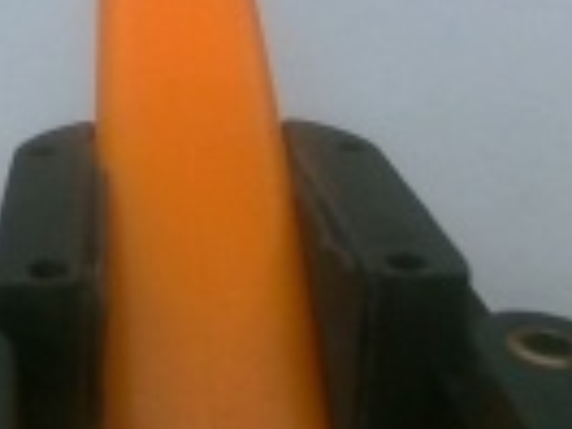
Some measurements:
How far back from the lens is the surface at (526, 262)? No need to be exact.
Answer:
9 inches
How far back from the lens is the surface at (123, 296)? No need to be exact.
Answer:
4 inches
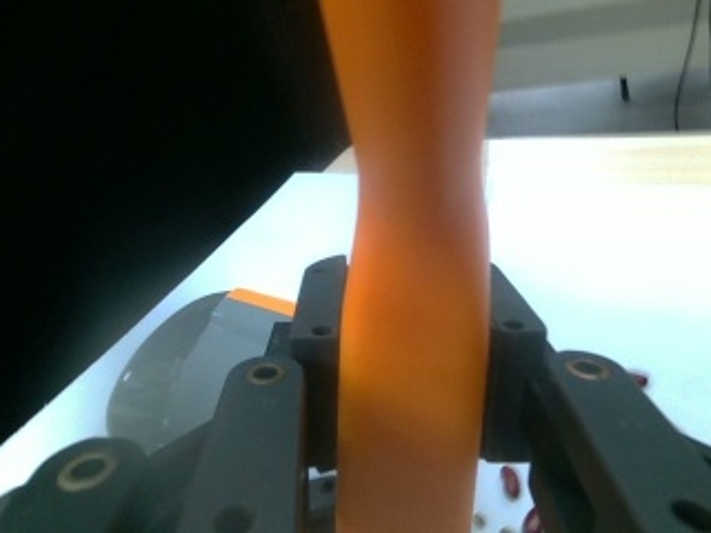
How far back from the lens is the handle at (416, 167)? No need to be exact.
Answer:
3 inches
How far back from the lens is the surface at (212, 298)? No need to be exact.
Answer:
16 inches
